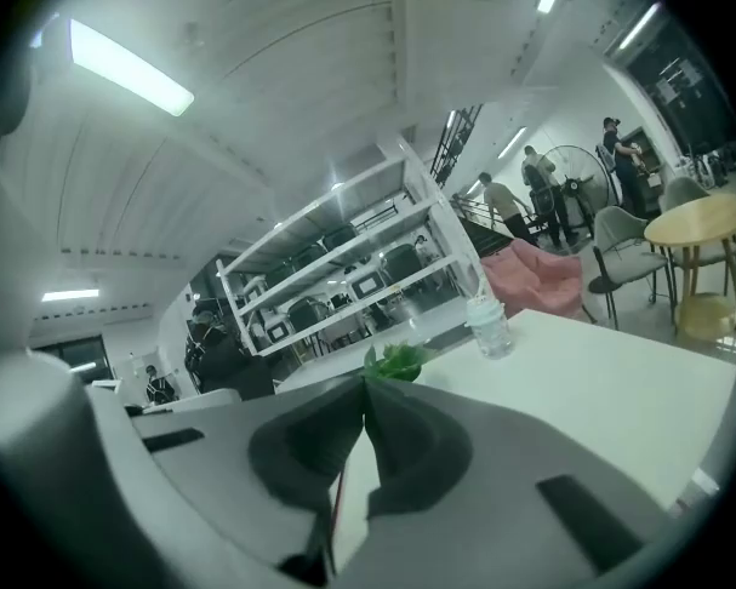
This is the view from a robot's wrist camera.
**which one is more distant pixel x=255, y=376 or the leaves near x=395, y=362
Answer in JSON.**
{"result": "pixel x=255, y=376"}

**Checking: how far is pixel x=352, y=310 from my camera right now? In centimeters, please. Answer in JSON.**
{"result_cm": 128.5}

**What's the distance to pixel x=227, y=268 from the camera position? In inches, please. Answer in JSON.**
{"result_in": 56.3}

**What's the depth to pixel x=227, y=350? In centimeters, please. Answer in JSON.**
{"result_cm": 72.1}

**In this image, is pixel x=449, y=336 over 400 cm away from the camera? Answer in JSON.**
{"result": false}

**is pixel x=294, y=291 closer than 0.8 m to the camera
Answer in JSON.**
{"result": false}

